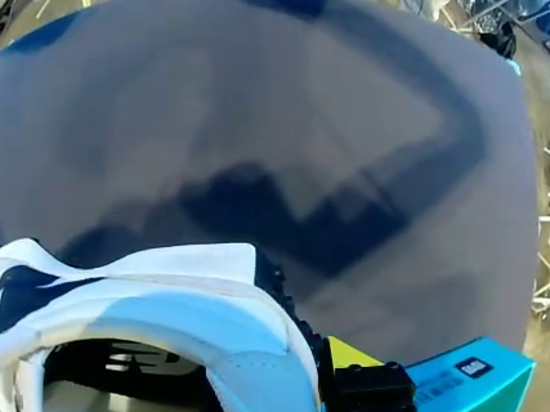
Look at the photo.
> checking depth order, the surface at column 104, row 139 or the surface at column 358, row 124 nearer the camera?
the surface at column 104, row 139
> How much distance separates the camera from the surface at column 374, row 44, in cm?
36.1 centimeters
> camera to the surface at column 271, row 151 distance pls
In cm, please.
33.0 centimeters
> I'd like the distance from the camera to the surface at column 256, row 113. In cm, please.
32.9 centimeters
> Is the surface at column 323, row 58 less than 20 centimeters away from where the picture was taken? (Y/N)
N
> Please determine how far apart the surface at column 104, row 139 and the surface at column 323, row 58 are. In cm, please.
31.5 centimeters
